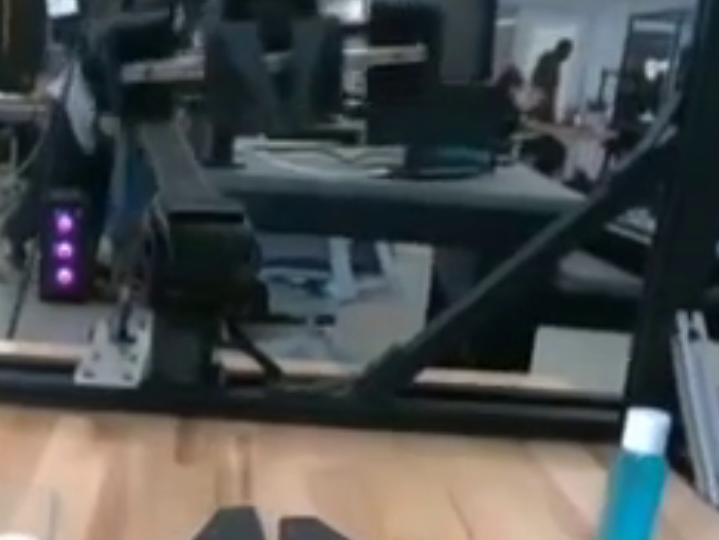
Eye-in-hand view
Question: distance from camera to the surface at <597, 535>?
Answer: 605 millimeters or so.

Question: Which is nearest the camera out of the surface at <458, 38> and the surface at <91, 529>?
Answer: Going with the surface at <91, 529>.

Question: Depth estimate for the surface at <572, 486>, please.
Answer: About 702 millimeters from the camera.

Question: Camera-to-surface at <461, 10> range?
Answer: Looks like 1303 millimeters.

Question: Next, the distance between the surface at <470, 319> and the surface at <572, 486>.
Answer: About 163 millimeters, straight-line.

